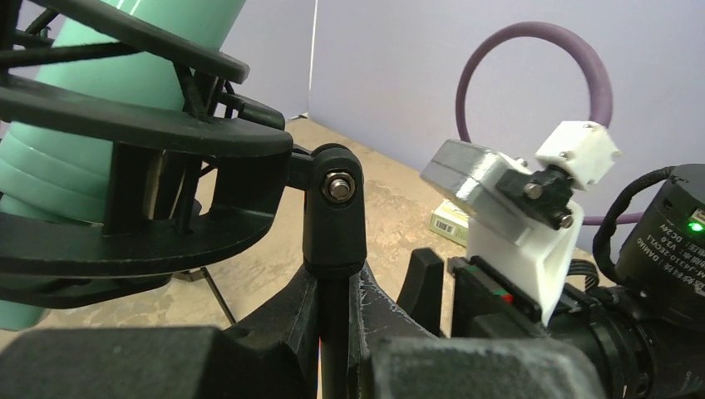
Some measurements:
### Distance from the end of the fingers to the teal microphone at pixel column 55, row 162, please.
around 3.9 inches

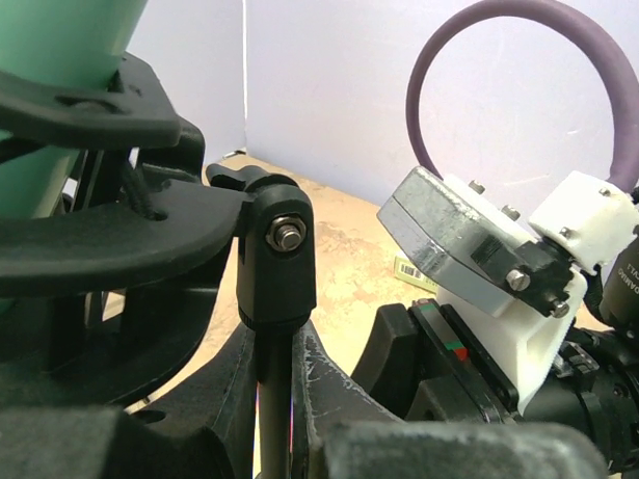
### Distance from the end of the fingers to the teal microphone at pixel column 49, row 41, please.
around 4.0 inches

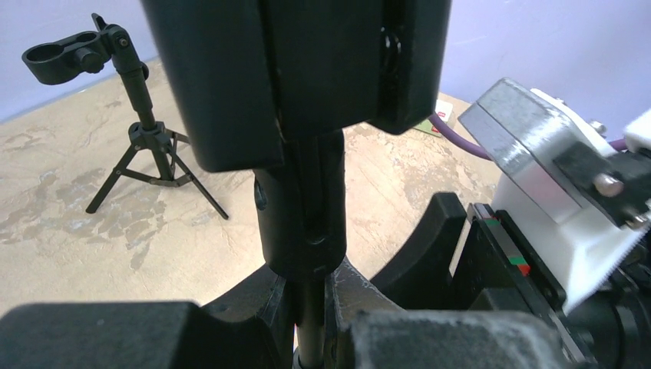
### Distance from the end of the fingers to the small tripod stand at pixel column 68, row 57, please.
around 9.9 inches

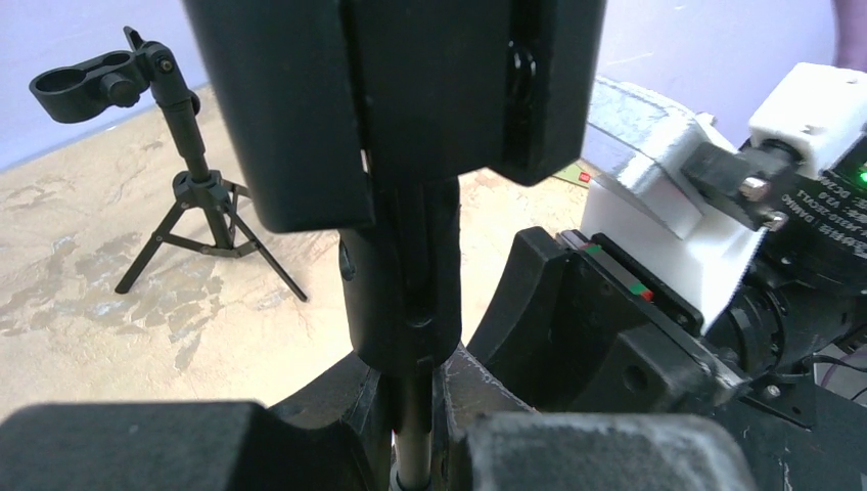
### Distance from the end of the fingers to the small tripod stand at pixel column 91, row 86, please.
around 9.5 inches

